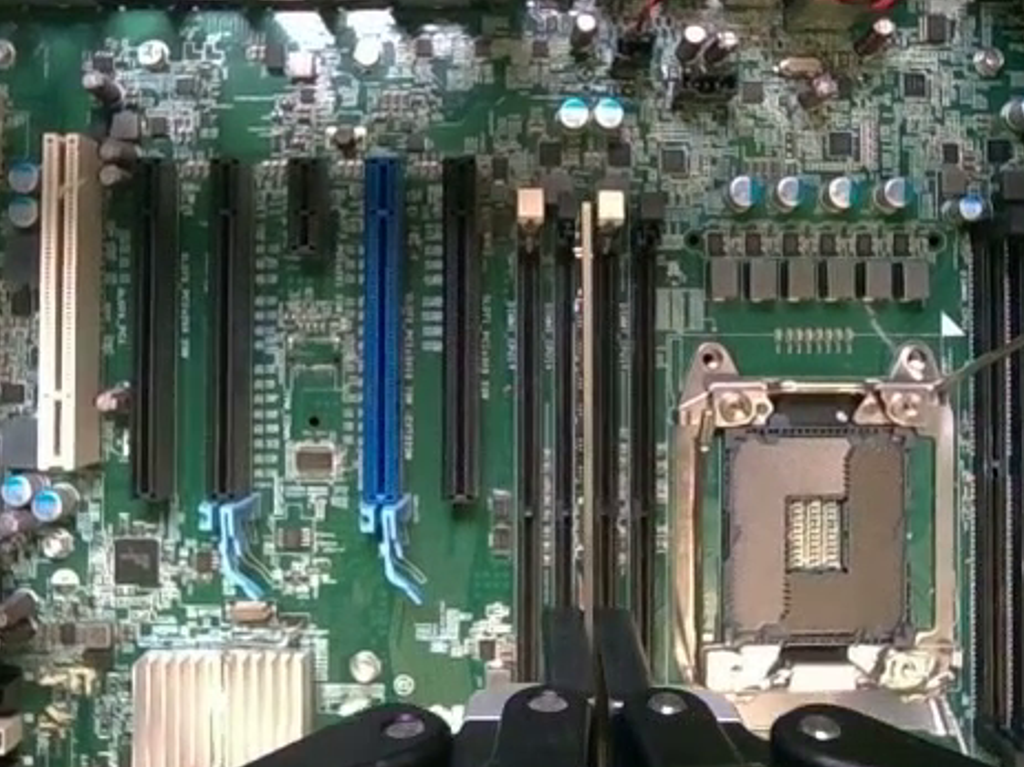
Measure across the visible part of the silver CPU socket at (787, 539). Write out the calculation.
Actual size ~ 7.8 cm
Endpoints: (671, 539), (954, 539)
Size in pixels = 954 - 671 = 283 px
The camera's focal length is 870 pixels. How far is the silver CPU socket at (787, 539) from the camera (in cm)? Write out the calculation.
Distance from the camera = focal length * actual size / size in pixels = 870 * 7.8 / 283 = 24.0 cm
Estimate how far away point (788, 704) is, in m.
0.227
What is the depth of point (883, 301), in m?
0.237
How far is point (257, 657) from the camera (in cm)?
22.8
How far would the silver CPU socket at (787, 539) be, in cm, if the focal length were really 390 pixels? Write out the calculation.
Distance from the camera = focal length * actual size / size in pixels = 390 * 7.8 / 283 = 10.7 cm
